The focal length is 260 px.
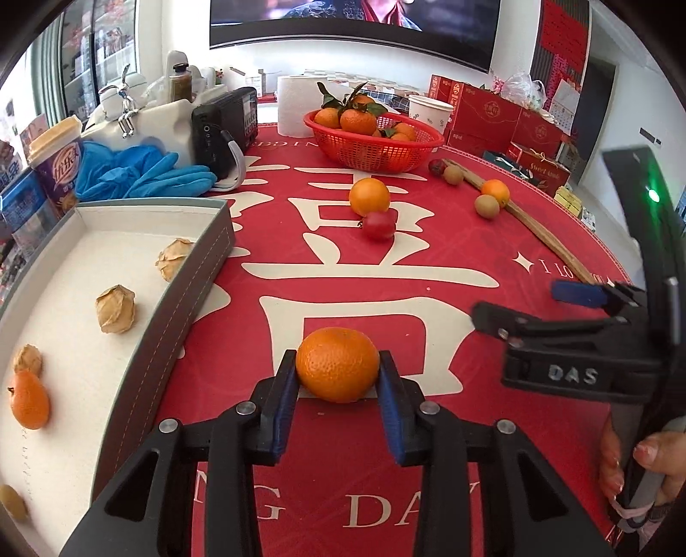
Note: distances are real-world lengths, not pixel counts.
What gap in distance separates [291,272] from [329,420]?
0.096 meters

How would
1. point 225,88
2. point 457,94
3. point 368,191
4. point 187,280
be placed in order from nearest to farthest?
point 187,280, point 368,191, point 225,88, point 457,94

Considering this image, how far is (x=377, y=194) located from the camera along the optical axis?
19.4 cm

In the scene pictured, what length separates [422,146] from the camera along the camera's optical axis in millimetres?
228

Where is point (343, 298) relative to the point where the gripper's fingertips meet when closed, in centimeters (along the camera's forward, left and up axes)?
(2.9, -0.5, 3.1)

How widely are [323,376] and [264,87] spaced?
1.853 meters

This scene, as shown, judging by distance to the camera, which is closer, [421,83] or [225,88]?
[225,88]

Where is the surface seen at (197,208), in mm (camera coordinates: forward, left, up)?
(162, 99, 61)

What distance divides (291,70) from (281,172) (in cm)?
165.4

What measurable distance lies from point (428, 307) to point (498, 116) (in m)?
1.505

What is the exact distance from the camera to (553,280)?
18.9 centimetres

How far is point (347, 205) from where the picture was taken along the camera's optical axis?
0.225m

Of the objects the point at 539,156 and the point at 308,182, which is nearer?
the point at 308,182

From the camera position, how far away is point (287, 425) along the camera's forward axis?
83 millimetres

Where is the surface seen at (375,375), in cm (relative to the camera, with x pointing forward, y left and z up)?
(10.5, -1.6, -3.4)

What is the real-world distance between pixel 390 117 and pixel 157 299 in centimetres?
37.4

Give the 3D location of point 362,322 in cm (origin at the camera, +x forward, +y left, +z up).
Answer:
(14.9, -1.5, -1.7)

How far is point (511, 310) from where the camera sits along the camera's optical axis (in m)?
0.125

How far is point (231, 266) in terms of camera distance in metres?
0.170

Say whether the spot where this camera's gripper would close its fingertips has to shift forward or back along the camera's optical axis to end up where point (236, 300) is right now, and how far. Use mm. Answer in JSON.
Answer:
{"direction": "forward", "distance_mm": 22}

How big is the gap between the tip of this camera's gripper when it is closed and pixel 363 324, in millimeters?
29

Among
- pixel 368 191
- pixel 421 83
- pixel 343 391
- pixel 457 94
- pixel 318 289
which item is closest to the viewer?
pixel 343 391

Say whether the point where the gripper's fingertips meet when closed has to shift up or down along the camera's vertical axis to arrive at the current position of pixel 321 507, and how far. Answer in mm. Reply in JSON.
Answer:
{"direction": "down", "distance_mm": 58}

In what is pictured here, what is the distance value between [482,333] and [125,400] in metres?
0.195

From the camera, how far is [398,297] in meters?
0.162

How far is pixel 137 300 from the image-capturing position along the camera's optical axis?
0.460 feet

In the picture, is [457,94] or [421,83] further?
[421,83]
